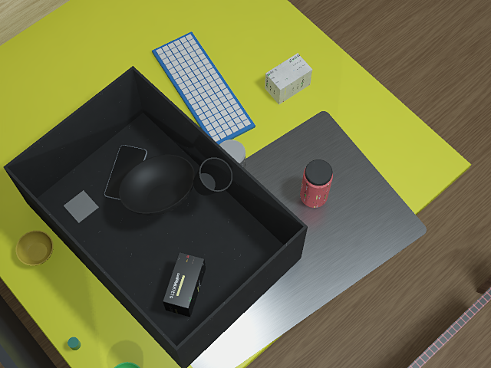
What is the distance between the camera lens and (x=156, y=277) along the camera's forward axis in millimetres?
1893

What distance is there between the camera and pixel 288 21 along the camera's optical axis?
2222 mm

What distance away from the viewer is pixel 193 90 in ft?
6.912

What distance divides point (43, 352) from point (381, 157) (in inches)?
50.96

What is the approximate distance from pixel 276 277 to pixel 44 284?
574 mm

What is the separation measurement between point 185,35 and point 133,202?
0.563m

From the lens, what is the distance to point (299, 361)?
8.444 ft

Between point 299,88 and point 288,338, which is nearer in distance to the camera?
point 299,88

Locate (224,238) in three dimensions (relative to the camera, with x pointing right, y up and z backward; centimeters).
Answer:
(-5.4, -13.9, -193.6)

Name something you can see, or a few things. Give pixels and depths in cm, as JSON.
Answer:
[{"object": "jar", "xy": [316, 183], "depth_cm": 184.2}, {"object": "tile", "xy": [80, 206], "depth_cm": 196.9}]

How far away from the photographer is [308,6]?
3187 mm

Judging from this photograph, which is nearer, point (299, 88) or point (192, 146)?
point (192, 146)

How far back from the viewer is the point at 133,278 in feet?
6.205

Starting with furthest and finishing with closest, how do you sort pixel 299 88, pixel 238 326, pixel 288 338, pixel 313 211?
pixel 288 338 → pixel 299 88 → pixel 313 211 → pixel 238 326

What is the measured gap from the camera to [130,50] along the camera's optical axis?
7.147 feet

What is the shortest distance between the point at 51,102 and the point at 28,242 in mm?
416

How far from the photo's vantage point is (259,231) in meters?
1.945

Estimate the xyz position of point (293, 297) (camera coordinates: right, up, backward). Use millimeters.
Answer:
(118, -280, -1875)
